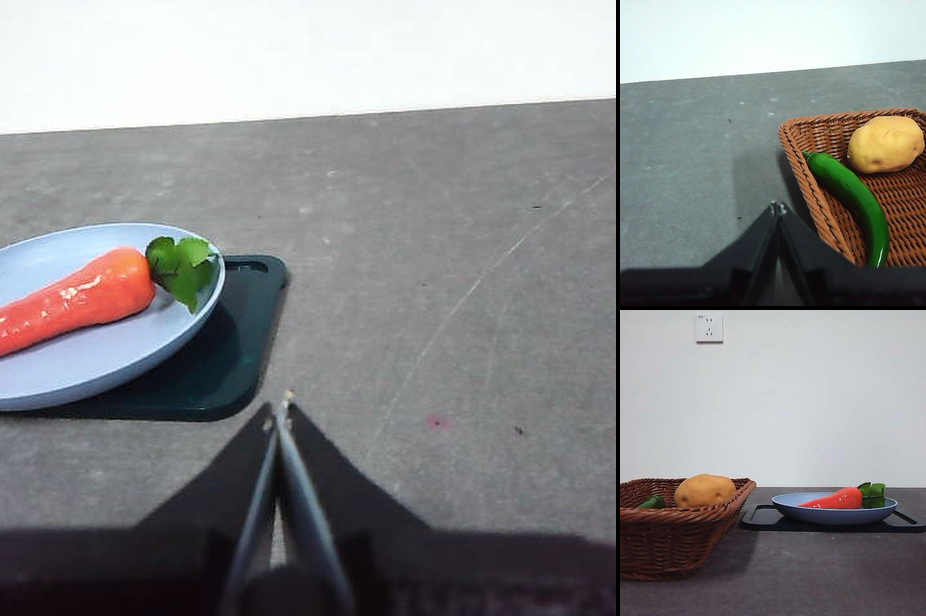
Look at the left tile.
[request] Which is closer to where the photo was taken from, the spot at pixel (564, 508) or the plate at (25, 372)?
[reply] That's the spot at pixel (564, 508).
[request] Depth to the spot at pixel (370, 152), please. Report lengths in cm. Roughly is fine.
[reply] It's about 60 centimetres away.
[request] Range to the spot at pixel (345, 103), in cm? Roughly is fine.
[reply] Around 71 centimetres.
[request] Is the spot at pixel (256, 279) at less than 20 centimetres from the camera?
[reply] no
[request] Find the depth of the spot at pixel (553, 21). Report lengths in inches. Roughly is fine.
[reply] 25 inches.
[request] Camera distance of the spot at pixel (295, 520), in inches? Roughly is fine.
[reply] Roughly 4 inches from the viewpoint.
